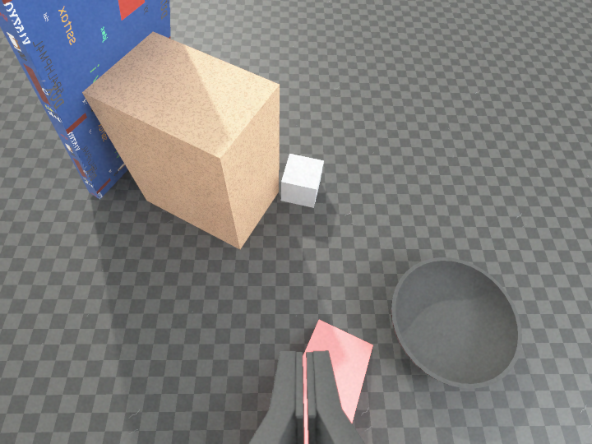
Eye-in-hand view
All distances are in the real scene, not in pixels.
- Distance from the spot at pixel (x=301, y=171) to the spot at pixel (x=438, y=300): 0.163 meters
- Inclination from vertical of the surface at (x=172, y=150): 0 degrees
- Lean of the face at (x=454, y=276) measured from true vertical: 43 degrees
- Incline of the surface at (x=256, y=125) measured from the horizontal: 90 degrees
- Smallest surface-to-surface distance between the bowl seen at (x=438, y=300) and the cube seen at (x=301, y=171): 0.102 meters
